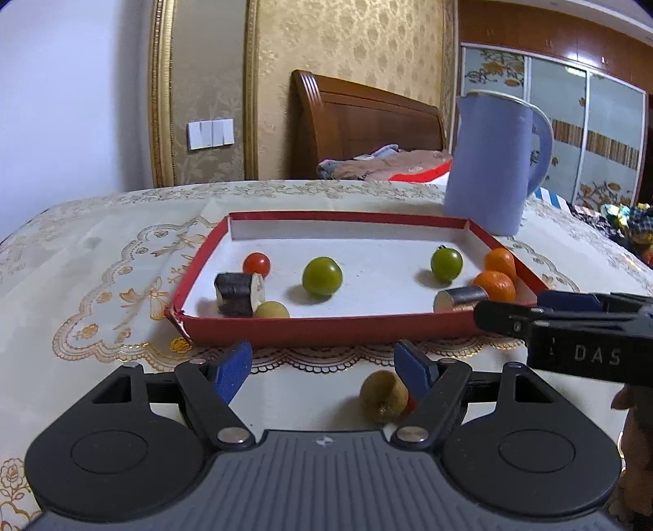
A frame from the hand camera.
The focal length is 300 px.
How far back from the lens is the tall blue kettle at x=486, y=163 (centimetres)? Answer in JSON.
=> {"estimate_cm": 40.9}
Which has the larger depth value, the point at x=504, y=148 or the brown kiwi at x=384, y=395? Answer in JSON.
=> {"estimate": "point at x=504, y=148"}
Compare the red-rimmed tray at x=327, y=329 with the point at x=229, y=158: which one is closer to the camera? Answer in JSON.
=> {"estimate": "red-rimmed tray at x=327, y=329"}
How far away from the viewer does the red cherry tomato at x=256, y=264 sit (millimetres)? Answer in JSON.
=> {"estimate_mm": 275}
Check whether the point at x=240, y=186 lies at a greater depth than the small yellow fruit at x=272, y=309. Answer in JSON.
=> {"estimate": true}
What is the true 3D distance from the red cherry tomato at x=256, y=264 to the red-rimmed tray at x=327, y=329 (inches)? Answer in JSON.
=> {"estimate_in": 4.3}
